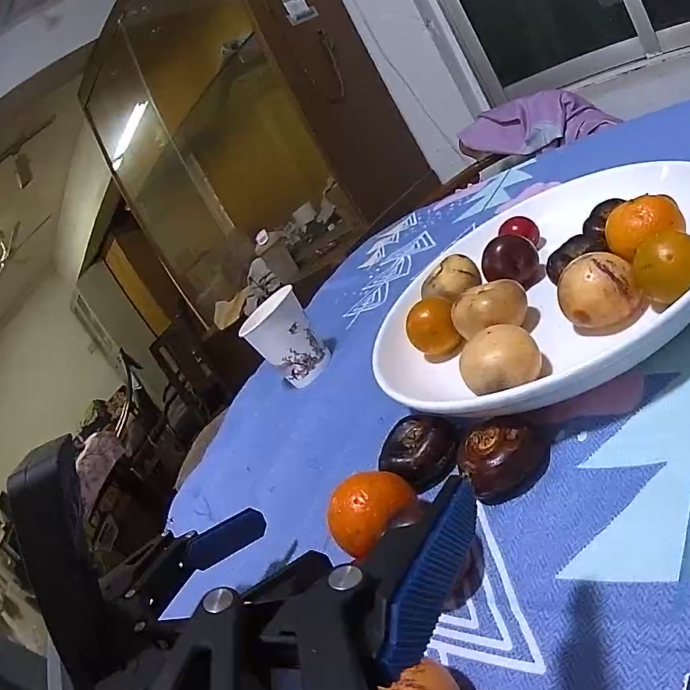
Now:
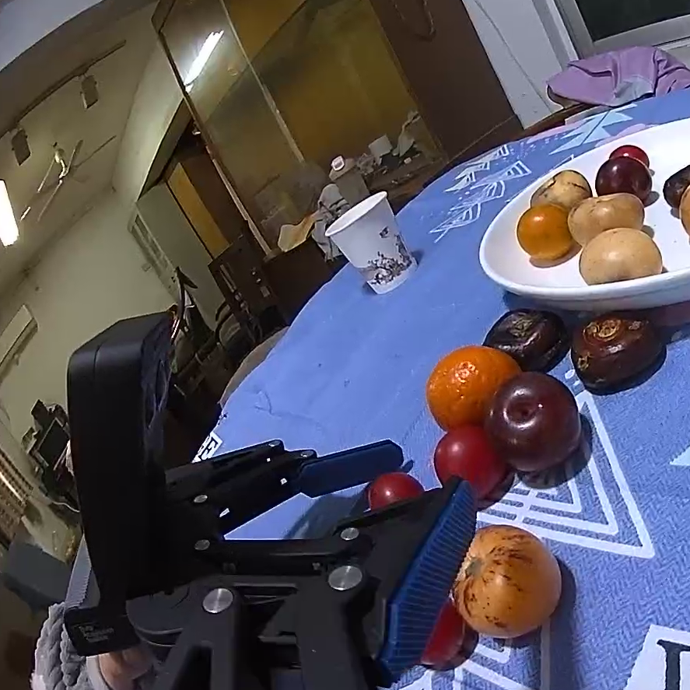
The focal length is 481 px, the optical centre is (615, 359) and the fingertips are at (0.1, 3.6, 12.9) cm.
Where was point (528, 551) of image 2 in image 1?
[423, 680]
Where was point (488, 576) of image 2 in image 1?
out of view
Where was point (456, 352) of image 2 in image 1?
[349, 480]
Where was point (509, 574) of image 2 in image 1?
out of view
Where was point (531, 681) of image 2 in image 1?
out of view
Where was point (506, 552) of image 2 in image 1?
[402, 682]
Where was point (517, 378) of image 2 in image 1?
[407, 506]
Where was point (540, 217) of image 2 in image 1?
[426, 313]
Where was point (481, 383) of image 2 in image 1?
[373, 518]
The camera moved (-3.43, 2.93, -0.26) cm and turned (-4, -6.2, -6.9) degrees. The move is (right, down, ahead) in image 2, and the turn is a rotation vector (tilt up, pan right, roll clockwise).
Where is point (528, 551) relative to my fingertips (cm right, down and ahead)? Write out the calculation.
Match in image 1: (423, 680)
Lens distortion: too large to triangulate
Depth by eye ≈ 14.0 cm
Right of the camera ≈ -2.7 cm
Down from the camera ≈ 6.0 cm
From the fingertips = (right, down, depth) − fingertips = (-2.7, 6.0, 14.0) − (0.1, 3.6, 12.9) = (-2.8, 2.4, 1.1) cm
Between the fingers? no
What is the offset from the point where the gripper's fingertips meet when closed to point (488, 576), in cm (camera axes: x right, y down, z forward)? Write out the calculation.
Match in image 1: out of view, so can't triangulate
Depth by eye ≈ 13.2 cm
Right of the camera ≈ -3.8 cm
Down from the camera ≈ 6.6 cm
From the fingertips = (right, down, depth) − fingertips = (-3.8, 6.6, 13.2) − (0.1, 3.6, 12.9) = (-3.9, 3.0, 0.3) cm
Between the fingers? no
